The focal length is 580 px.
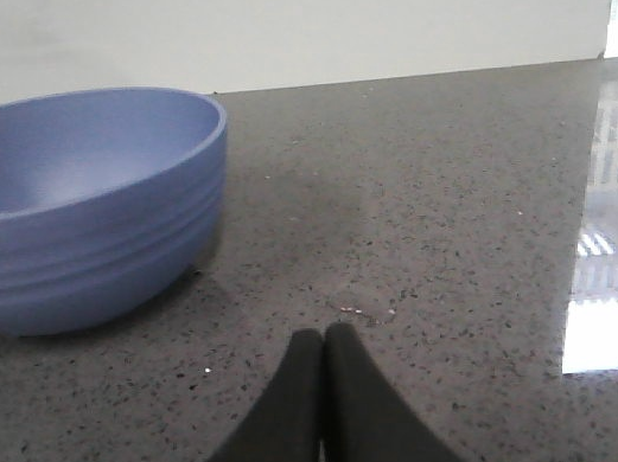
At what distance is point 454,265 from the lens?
26.7cm

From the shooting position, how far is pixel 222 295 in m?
0.26

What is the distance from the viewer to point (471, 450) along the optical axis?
180 mm

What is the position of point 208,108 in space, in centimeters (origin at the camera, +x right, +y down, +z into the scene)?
(-4.8, -5.8, 27.5)

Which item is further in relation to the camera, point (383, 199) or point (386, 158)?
point (386, 158)

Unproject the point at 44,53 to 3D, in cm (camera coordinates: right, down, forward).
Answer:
(-24.4, -16.4, 54.3)

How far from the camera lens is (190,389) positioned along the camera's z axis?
215 mm

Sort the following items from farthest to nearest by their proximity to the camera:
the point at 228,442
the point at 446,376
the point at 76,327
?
the point at 76,327 > the point at 446,376 > the point at 228,442

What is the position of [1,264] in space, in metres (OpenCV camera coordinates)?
(-0.098, 0.011, 0.190)

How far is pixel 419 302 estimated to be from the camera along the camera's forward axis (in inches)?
9.66

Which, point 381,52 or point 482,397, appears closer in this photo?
point 482,397

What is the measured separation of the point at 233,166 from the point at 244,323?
17.7 centimetres

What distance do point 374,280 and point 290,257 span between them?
46 millimetres

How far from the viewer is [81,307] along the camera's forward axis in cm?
21.6

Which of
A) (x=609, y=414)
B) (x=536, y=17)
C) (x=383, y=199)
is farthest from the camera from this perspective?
(x=536, y=17)

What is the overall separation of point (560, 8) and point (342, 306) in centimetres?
41.5

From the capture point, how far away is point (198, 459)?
188mm

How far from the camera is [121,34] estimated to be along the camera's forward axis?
53.4cm

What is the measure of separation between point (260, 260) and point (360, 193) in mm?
85

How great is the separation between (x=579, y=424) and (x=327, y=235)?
0.15 metres

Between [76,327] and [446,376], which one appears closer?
[446,376]

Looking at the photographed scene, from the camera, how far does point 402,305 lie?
24.5 centimetres
